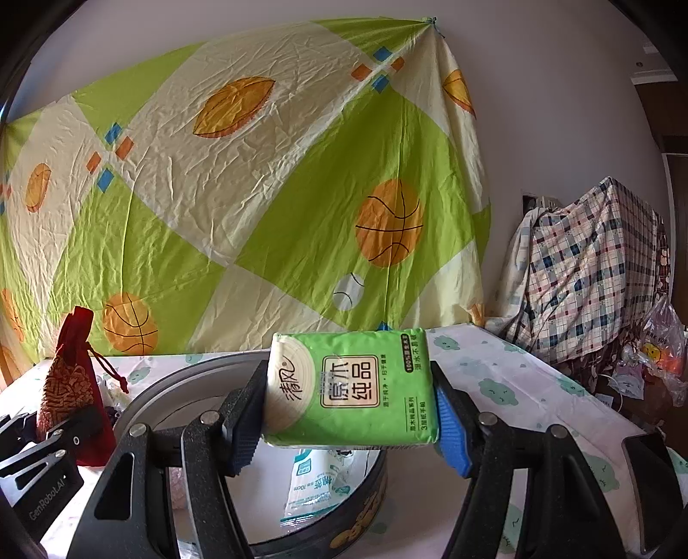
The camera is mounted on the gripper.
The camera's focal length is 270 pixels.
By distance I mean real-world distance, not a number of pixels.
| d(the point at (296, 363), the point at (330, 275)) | 38.6 centimetres |
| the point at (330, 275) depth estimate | 48.4 centimetres |
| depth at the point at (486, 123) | 46.5 centimetres |
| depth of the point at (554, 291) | 47.3 centimetres |
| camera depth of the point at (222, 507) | 4.1 centimetres |
